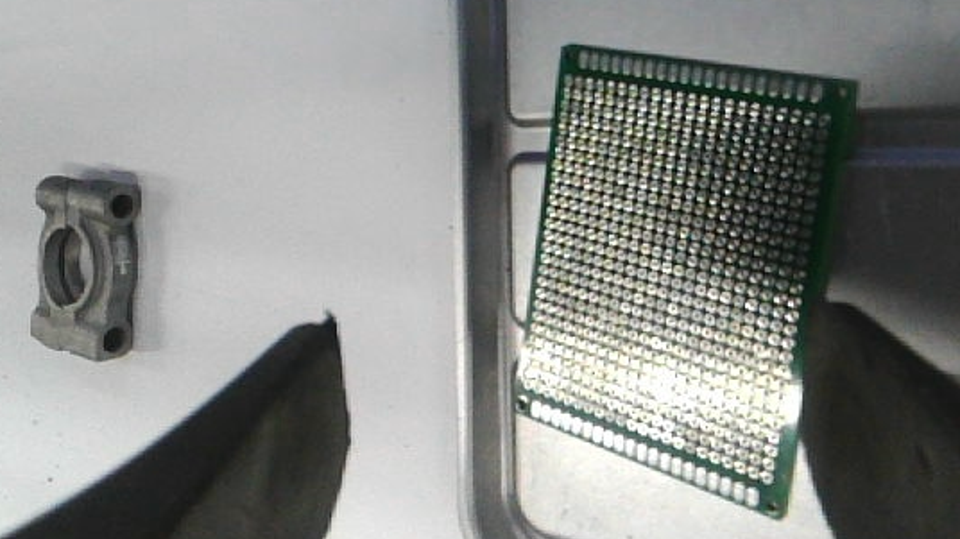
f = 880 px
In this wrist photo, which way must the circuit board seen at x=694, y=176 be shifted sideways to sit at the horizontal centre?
left
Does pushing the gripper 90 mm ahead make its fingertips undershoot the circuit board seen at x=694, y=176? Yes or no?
no
